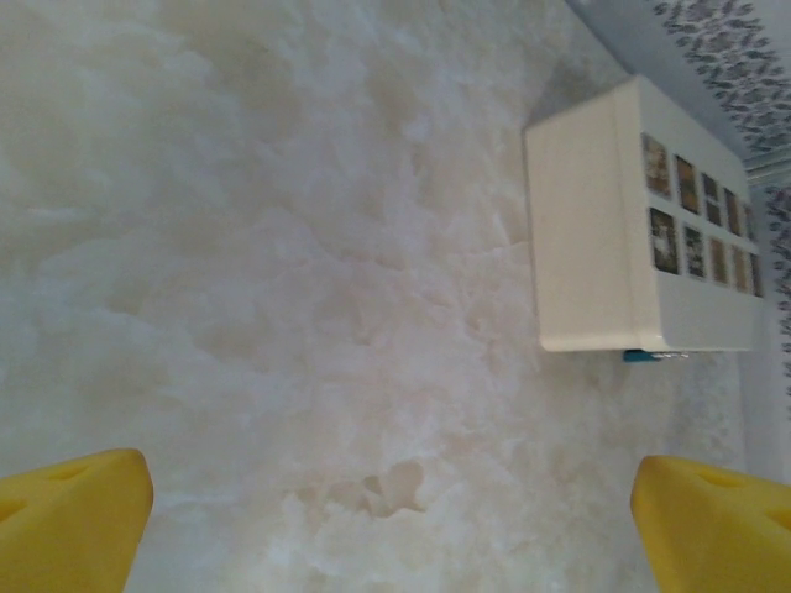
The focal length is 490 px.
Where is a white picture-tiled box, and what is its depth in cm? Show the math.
Pixel: (593, 235)
Endpoints: (633, 78), (653, 351)
Size in pixels = √((653 − 633)² + (351 − 78)²) = 274 px
Physical size ≈ 17.2 cm
Distance = focal length × physical size / size in pixels = 490 × 17.2 / 274 = 30.8 cm
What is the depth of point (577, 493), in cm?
35.4
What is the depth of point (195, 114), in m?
0.205
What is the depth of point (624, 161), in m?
0.303
